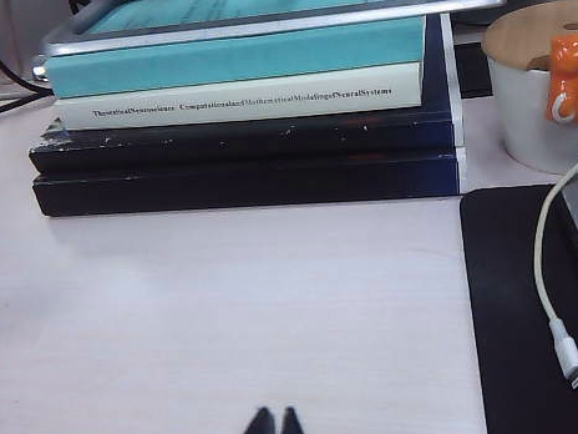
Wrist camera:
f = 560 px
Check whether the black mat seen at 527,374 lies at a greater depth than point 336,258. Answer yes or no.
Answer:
No
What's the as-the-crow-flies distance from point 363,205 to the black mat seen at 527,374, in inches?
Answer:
6.1
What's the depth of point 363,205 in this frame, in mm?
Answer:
360
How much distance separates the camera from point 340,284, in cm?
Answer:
30.7
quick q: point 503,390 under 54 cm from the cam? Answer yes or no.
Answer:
Yes
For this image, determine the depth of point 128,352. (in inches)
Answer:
11.8
